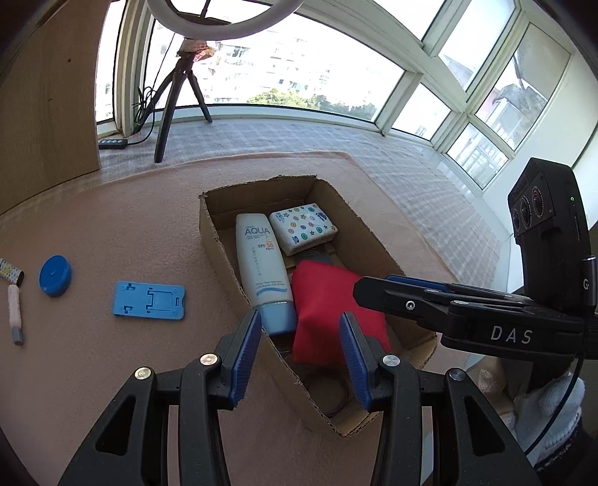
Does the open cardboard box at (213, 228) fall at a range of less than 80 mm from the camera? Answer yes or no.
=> No.
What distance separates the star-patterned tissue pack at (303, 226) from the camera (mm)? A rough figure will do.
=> 269 mm.
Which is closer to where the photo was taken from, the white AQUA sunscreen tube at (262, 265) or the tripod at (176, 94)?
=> The white AQUA sunscreen tube.
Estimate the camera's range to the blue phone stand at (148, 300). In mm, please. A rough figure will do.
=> 186 mm.
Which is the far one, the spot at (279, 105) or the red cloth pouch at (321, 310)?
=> The spot at (279, 105).
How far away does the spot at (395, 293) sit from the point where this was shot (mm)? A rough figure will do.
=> 120 mm.
